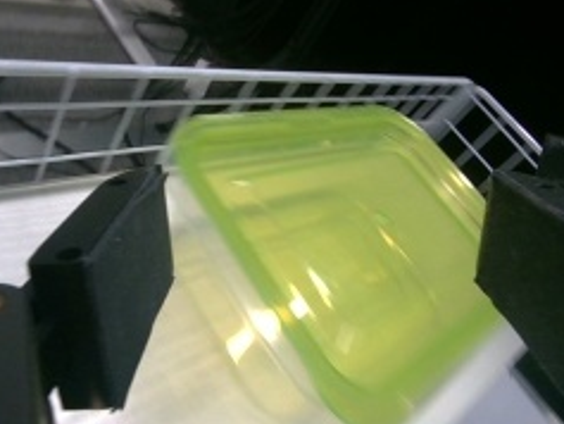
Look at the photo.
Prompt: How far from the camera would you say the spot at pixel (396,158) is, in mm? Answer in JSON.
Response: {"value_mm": 242}

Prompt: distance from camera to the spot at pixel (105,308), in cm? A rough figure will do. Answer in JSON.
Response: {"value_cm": 8}

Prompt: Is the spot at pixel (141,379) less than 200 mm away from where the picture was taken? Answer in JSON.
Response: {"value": false}

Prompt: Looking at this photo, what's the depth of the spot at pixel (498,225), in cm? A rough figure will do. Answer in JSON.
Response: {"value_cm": 11}

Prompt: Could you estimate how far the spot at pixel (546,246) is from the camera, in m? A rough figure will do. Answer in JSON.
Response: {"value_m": 0.09}

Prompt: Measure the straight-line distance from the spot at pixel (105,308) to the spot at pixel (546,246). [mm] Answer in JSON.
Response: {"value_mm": 74}

